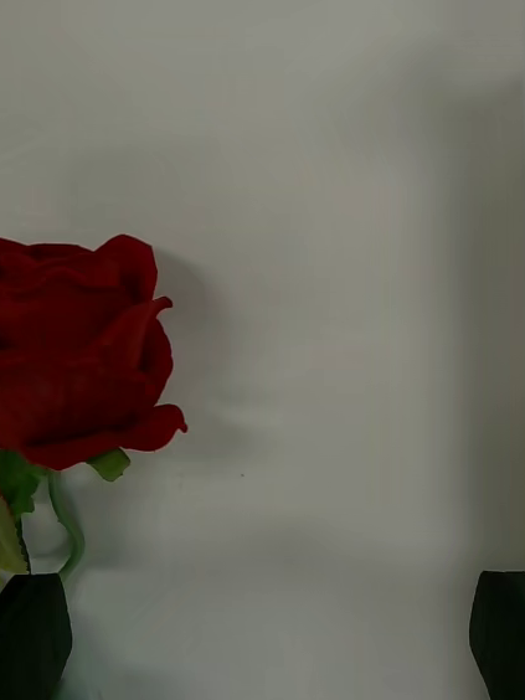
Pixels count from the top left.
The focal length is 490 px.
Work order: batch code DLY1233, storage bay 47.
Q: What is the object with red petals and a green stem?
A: A rose
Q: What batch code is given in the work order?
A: The batch code in the work order is DLY1233.
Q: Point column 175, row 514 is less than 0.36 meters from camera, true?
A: Yes.
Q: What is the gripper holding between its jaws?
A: Nothing
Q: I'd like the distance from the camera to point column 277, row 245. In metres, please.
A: 0.171 meters.
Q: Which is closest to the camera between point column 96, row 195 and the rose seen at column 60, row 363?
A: The rose seen at column 60, row 363.
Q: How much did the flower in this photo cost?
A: The photo can't show what the flower cost.
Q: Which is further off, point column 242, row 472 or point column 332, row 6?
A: Point column 242, row 472.
